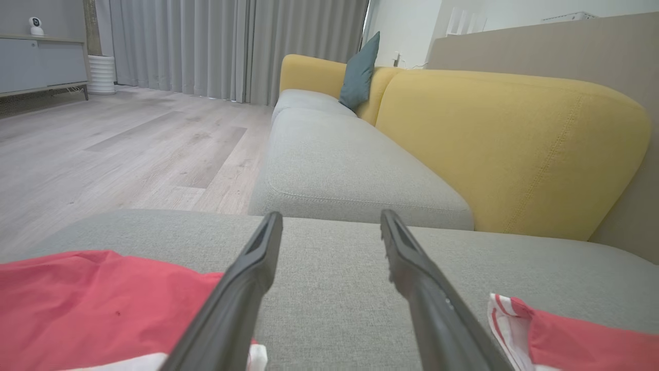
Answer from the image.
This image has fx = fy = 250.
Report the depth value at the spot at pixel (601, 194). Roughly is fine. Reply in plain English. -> 23 inches or so.
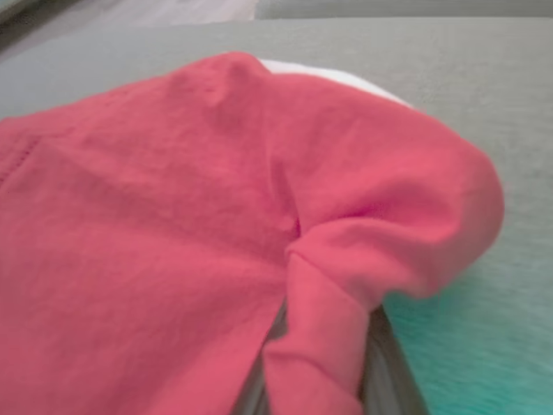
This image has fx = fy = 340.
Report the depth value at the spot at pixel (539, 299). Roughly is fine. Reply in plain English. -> 3 inches or so.
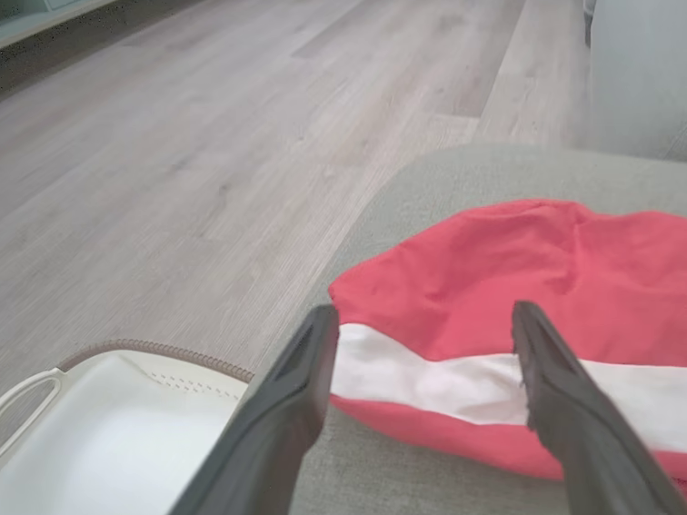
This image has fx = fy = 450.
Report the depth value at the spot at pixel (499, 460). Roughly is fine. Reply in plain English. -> 6 inches or so.
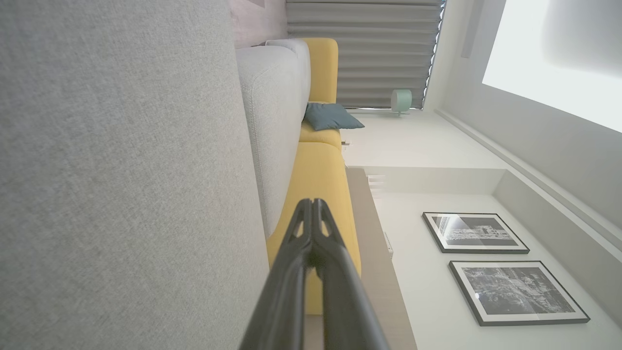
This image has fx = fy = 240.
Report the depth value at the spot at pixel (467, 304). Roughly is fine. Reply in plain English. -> 51 inches or so.
